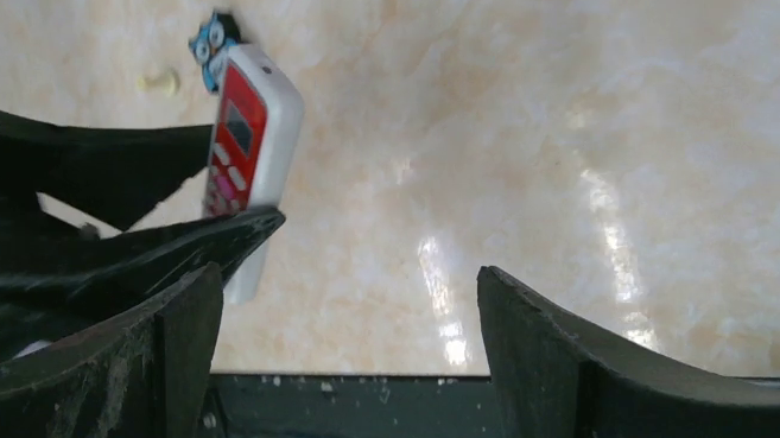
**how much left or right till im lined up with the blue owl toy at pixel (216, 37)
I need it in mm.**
120 to the left

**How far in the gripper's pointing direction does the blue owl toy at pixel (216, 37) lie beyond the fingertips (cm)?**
31.0

